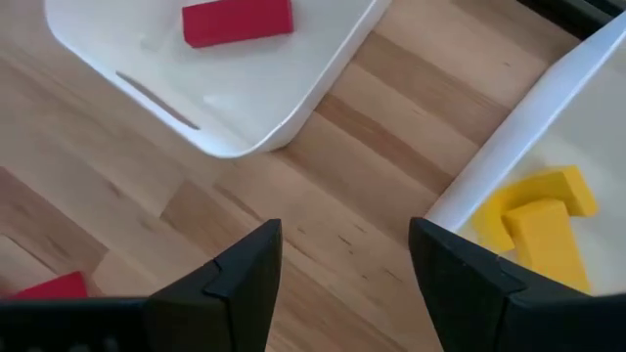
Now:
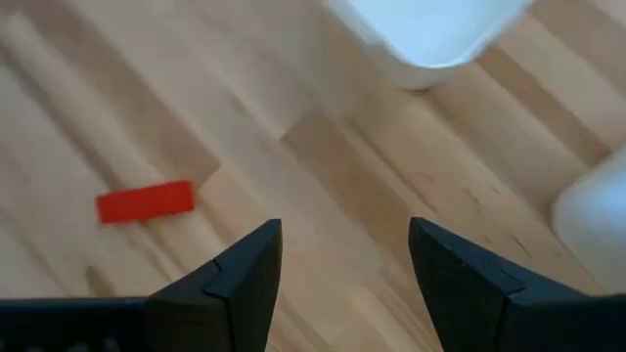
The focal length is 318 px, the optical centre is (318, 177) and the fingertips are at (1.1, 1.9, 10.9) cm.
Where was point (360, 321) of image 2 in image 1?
out of view
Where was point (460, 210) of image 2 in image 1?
[336, 254]
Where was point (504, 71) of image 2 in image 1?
[343, 117]
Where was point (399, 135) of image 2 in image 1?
[267, 192]
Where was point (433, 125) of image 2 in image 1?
[295, 178]
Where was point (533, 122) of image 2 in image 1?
[381, 161]
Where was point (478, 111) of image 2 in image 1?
[331, 158]
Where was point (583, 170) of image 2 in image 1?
[434, 199]
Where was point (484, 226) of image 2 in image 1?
[359, 264]
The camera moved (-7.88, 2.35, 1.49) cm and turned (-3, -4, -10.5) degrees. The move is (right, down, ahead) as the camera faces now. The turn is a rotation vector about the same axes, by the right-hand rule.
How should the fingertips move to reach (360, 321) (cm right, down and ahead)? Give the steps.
Same point in image 1: out of view, so can't triangulate
Depth by eye ≈ 22.9 cm
Right of the camera = (x - centre x) × depth / focal length = (360 - 318) × 22.9 / 318 = 3.0 cm
Down from the camera = (y - centre y) × depth / focal length = (321 - 177) × 22.9 / 318 = 10.4 cm
Offset = (right, down, depth) - fingertips = (3.0, 10.4, 22.9) - (1.1, 1.9, 10.9) = (1.9, 8.5, 12.0) cm
If I closed now, would that point be between the fingertips? no
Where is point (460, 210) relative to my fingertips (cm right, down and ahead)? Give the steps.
Same point in image 1: (336, 254)
Lens distortion: small
Corrected for the turn = (336, 254) rotated by (3, 4, 10.5) degrees = (345, 241)
Shift in x = 345 - 460 = -115 px
Pixels from centre = 345 - 318 = 27 px
Depth = (focal length × move right - pixels from centre × move ahead) / shift = (318 × (-7.88) - 27 × 1.49) / (-115) = (-2505.84 - 40.23) / (-115) = -2546.07 / (-115) = 22.1 cm
Right of the camera = (x - centre x) × depth / focal length = (460 - 318) × 22.1 / 318 = 9.9 cm
Down from the camera = (y - centre y) × depth / focal length = (210 - 177) × 22.1 / 318 = 2.3 cm
Offset = (right, down, depth) - fingertips = (9.9, 2.3, 22.1) - (1.1, 1.9, 10.9) = (8.8, 0.4, 11.2) cm
If I closed now, would that point be between the fingertips? no
